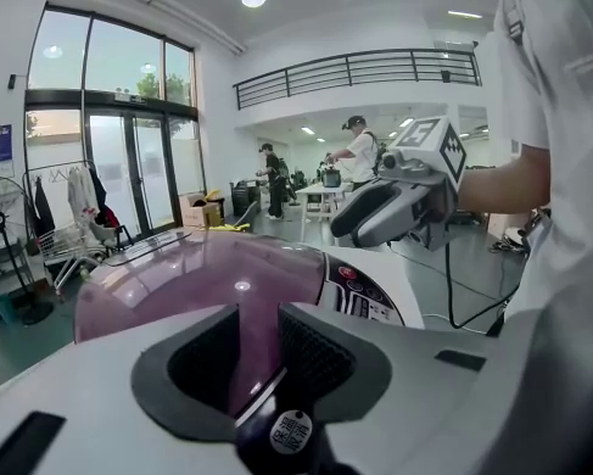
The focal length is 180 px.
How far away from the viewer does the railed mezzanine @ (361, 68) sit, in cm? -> 313.6
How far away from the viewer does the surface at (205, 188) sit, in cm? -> 406.0
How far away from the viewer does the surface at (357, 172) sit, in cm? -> 229.0
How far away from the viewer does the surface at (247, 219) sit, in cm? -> 127.6
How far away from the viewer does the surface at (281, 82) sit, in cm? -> 367.7
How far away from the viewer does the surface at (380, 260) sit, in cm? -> 65.4
